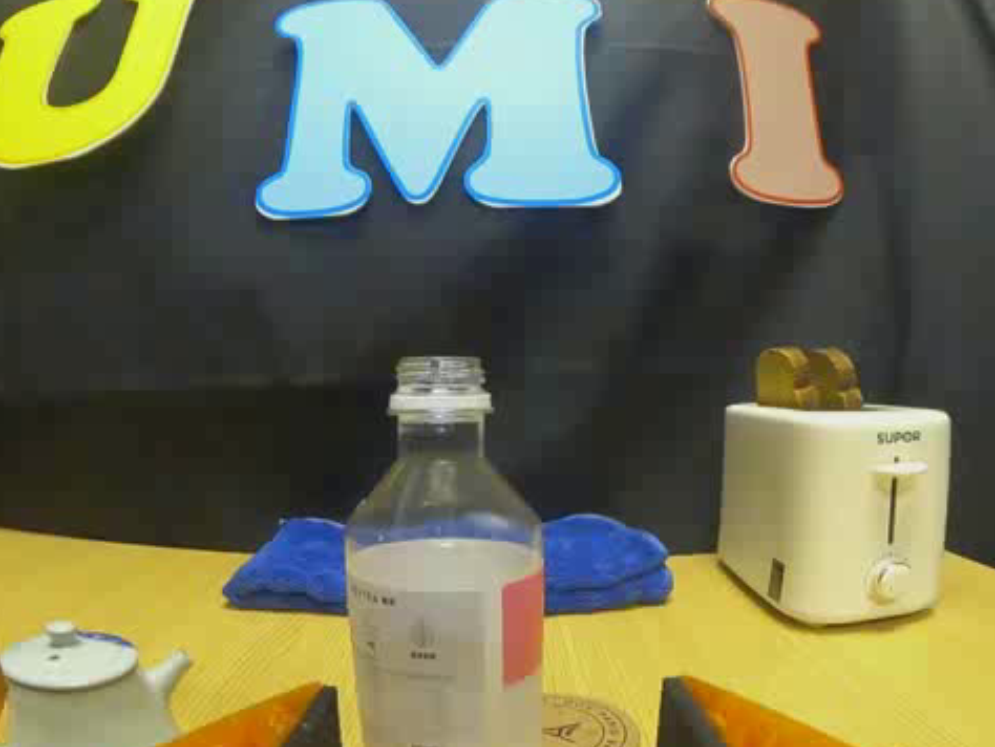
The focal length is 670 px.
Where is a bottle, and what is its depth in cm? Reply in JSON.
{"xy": [439, 540], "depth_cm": 18.3}
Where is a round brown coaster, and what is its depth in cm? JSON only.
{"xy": [588, 739], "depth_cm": 29.8}
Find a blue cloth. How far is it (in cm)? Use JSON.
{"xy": [607, 561], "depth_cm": 51.7}
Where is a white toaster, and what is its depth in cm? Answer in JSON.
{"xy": [832, 529], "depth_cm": 40.6}
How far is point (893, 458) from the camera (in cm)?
39.4
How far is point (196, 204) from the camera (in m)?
0.626
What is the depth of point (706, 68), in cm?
64.7
